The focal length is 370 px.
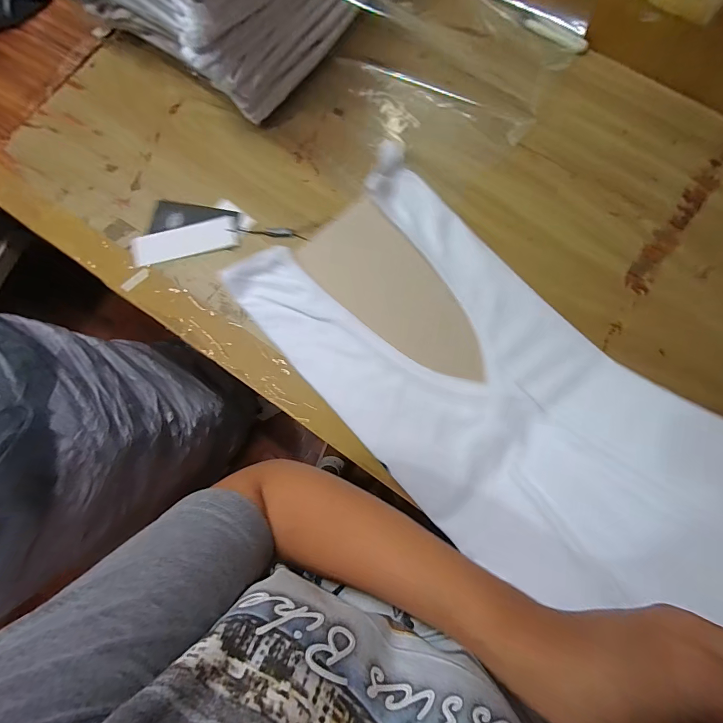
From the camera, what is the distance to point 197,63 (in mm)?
384

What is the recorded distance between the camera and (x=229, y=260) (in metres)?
0.439

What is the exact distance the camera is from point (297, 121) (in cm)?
47.8

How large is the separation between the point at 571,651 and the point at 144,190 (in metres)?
0.584

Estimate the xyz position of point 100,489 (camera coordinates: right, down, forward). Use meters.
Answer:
(-0.442, 0.216, 0.631)

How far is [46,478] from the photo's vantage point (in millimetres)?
539

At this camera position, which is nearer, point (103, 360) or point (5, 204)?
point (5, 204)

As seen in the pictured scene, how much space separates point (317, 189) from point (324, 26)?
8.03 inches

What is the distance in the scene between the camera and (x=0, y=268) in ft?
3.335

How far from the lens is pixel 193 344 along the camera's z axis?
1.389ft

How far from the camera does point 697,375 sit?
40.6 centimetres

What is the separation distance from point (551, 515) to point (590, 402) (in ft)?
0.393

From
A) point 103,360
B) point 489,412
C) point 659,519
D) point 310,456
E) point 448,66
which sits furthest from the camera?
point 310,456

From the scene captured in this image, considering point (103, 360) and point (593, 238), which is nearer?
point (593, 238)

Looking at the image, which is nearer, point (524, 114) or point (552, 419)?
point (552, 419)

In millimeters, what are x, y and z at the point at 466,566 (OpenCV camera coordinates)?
(57, 112, 204)

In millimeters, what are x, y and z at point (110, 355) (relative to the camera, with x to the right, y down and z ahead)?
(-546, -14, 808)

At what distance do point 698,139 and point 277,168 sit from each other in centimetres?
52.1

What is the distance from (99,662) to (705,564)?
368 millimetres

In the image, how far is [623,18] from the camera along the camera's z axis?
1.470 feet

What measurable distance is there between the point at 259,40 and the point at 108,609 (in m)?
0.524

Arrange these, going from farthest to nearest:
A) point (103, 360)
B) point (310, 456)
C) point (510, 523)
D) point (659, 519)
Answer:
point (310, 456) > point (103, 360) > point (510, 523) > point (659, 519)

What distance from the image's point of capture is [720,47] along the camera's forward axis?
425 millimetres
